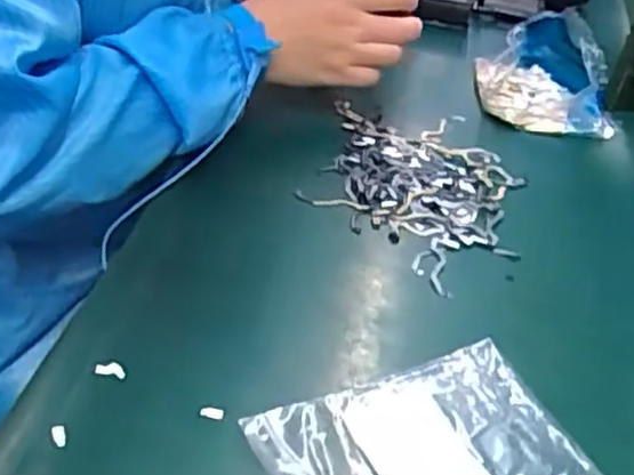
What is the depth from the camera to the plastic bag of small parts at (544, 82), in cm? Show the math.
Opposite edges: (474, 74), (606, 74)
Physical span across the view ≈ 11.3 cm
Apparent span = 606 - 474 = 132 px
Focal length ≈ 780 px
Distance = focal length * physical span / apparent span = 780 * 11.3 / 132 = 66.8 cm
